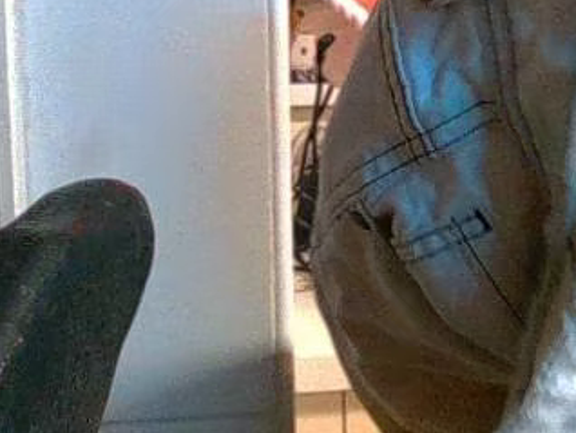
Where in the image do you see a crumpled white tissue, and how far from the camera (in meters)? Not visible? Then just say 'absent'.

absent

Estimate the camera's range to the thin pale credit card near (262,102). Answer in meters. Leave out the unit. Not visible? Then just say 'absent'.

absent

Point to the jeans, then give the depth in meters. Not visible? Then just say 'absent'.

(504,162), 0.268 meters

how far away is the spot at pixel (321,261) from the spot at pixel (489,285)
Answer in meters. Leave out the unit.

0.091

